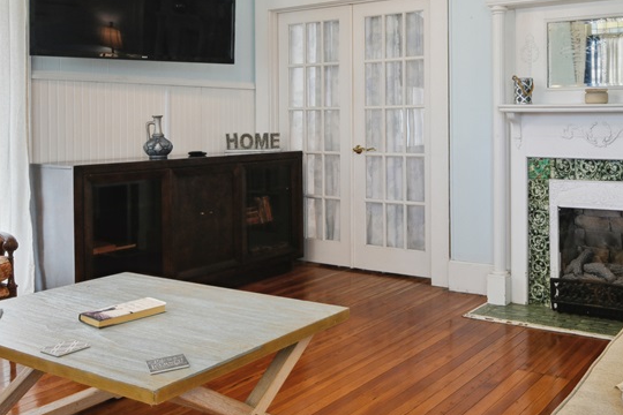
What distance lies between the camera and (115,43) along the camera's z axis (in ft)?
14.3

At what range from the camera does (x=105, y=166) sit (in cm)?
403

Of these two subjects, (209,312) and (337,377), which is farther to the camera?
(337,377)

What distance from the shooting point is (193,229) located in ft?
14.8

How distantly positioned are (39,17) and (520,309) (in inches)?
132

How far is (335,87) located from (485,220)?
169cm

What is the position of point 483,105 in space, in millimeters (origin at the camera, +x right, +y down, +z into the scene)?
(1141, -673, 4038)

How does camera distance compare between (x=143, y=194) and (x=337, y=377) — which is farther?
(x=143, y=194)

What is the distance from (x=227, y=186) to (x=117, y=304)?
2.21 m

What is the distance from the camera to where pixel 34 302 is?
2680 mm

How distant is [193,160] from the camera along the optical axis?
14.6 feet

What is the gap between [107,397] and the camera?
115 inches

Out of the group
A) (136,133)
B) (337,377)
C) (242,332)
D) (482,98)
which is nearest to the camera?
(242,332)

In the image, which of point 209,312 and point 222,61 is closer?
point 209,312

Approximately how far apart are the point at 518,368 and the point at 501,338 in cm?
43

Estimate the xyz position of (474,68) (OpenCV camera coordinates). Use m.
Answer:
(1.08, -0.92, 4.04)

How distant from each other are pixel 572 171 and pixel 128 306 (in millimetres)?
2525

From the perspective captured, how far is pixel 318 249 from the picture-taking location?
5.34 metres

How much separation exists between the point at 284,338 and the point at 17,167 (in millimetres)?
2626

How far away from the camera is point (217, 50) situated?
4924 mm

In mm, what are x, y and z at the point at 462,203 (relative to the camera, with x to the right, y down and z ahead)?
(1026, -24, 4233)

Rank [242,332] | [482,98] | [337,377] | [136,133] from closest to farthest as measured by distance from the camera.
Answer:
[242,332] < [337,377] < [482,98] < [136,133]

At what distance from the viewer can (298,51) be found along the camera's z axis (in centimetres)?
525
